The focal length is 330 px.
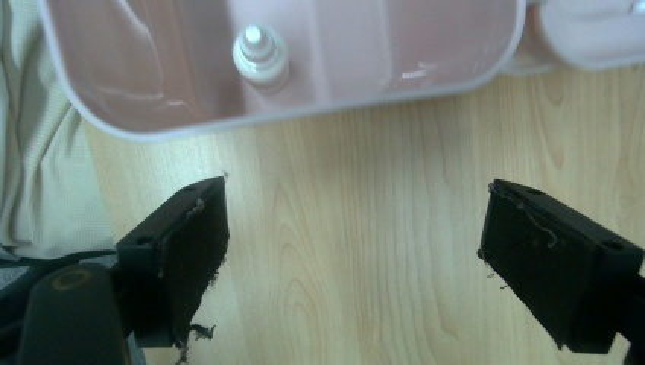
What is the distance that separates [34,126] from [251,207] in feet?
0.58

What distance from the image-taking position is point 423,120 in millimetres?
247

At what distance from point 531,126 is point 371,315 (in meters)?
0.20

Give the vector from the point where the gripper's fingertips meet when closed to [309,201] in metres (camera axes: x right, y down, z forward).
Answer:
(-0.018, 0.008, 0.137)

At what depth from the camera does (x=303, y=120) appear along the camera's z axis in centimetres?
23.9

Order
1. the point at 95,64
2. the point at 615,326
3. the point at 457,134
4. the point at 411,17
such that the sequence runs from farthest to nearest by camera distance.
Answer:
the point at 457,134 > the point at 411,17 > the point at 95,64 > the point at 615,326

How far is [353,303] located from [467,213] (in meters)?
0.12

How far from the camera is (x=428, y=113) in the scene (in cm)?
24.7

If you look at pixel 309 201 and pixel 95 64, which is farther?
pixel 309 201

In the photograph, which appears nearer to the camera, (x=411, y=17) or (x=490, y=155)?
(x=411, y=17)

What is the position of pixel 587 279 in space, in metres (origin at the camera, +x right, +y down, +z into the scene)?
(0.052, 0.019, 0.064)

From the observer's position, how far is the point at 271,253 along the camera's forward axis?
25.4cm

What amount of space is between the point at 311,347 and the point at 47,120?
0.27 m

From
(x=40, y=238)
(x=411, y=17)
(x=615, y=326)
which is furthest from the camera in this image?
(x=40, y=238)

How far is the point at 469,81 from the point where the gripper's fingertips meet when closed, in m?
0.06

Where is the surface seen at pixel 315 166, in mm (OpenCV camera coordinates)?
(-5, -12, 246)

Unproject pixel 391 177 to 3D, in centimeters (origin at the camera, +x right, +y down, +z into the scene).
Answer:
(5.3, -0.4, 25.3)

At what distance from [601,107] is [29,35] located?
0.43 meters

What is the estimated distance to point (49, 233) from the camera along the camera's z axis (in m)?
0.27

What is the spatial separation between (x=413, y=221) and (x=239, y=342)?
0.556 ft

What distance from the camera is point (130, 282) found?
65 millimetres

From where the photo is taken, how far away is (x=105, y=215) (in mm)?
270

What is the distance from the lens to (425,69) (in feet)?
0.75

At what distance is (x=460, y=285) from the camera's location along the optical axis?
0.28 m

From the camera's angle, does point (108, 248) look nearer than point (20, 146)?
No

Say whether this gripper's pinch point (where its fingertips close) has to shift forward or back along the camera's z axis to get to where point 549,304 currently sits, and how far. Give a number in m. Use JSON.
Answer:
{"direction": "back", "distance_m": 0.038}

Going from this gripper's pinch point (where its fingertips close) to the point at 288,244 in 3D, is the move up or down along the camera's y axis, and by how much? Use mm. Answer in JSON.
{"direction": "down", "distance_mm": 41}
